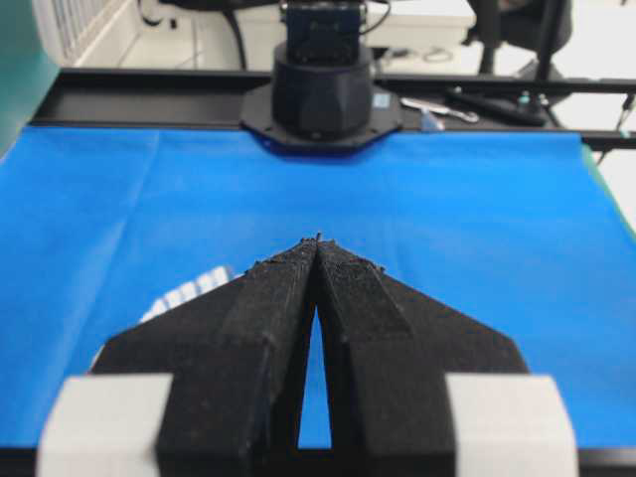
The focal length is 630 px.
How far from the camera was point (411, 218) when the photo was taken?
653mm

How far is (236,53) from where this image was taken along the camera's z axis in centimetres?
150.1

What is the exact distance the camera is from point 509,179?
71.6 cm

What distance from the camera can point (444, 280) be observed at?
572 mm

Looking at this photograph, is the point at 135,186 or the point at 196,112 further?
the point at 196,112

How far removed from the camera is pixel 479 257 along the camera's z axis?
60.2cm

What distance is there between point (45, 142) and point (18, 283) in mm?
267

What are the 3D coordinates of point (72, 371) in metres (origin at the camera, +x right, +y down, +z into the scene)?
(-0.038, 0.022, 0.103)

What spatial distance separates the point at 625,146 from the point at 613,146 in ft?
0.05

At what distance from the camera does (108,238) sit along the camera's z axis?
2.021 ft

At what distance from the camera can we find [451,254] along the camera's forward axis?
0.504 feet

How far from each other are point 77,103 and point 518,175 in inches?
23.53

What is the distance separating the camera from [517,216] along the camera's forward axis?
2.162 feet

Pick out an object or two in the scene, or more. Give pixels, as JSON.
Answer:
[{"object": "towel", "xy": [189, 292]}]

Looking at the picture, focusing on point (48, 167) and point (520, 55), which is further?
point (520, 55)

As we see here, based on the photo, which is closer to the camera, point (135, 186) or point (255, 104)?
point (135, 186)

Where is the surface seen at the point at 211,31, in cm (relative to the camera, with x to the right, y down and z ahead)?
(-22.4, -47.4, 147.6)

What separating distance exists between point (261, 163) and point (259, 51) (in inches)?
33.19
